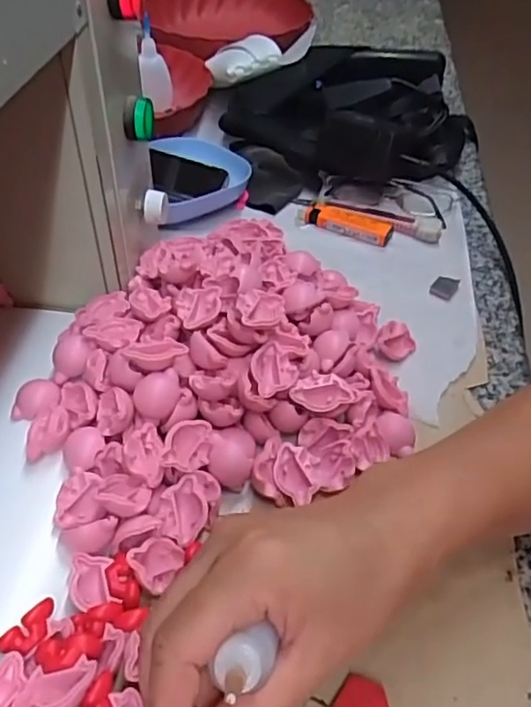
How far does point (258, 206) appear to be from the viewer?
23.54 inches

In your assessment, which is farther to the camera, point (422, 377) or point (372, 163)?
point (372, 163)

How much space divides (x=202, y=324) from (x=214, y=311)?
1.2 cm

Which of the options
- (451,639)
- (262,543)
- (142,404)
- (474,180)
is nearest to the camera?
(262,543)

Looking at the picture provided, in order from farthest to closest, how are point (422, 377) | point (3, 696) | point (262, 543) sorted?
point (422, 377)
point (3, 696)
point (262, 543)

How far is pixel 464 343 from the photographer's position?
1.542 feet

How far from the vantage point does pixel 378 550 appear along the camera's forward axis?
0.248m

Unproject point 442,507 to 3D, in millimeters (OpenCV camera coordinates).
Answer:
(77, 67, 272)

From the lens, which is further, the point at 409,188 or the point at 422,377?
the point at 409,188

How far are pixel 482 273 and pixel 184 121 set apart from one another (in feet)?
1.166

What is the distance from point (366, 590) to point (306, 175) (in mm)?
467

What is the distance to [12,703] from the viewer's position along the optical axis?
274mm

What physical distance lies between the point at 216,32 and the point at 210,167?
481 millimetres

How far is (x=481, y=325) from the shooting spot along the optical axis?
49.7 centimetres

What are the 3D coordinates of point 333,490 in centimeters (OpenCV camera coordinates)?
(4.1, 8.2, 37.4)

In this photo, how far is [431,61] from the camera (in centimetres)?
69.0

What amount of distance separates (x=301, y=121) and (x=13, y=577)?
551 millimetres

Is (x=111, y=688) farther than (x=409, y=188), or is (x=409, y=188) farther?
(x=409, y=188)

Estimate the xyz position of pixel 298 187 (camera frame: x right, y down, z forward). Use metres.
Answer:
(0.033, -0.165, 0.611)

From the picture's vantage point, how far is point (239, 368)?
39.7cm

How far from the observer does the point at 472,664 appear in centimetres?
31.6

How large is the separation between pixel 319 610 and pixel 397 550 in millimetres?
45

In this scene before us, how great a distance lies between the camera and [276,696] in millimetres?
220
